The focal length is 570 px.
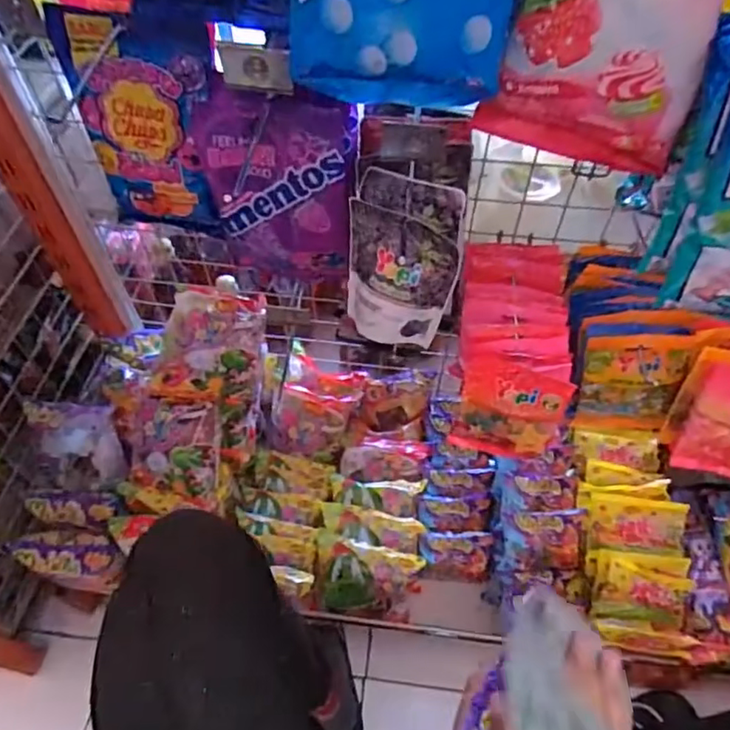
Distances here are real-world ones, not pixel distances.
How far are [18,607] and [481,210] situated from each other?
0.876 m

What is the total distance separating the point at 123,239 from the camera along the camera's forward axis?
3.311 ft

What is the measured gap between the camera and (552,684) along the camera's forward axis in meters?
0.314

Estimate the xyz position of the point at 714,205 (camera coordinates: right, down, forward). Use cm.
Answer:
(21.0, -9.6, 34.4)

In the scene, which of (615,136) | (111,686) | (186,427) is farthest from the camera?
(186,427)

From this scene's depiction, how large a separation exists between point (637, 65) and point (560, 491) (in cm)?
58.2

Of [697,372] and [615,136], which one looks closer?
[615,136]

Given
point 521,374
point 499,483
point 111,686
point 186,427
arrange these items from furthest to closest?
point 499,483
point 186,427
point 521,374
point 111,686

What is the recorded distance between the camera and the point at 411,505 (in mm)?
836

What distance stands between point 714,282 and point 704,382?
25.3 centimetres

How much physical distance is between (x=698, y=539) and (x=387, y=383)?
501mm

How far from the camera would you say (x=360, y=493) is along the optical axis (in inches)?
32.64

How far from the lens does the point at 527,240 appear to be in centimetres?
67.2

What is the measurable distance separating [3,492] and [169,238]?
445 millimetres

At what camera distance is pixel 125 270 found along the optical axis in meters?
1.024

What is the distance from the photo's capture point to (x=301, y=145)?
499 mm

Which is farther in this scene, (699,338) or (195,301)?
(195,301)

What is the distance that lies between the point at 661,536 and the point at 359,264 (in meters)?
0.554

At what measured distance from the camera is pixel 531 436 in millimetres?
620

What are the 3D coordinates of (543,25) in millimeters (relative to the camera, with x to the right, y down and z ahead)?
(112, -213, 359)

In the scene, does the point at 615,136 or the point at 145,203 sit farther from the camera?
the point at 145,203

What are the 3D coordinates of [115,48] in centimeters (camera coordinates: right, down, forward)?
(-21.0, -26.6, 48.2)

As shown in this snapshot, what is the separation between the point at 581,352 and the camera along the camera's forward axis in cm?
62.1
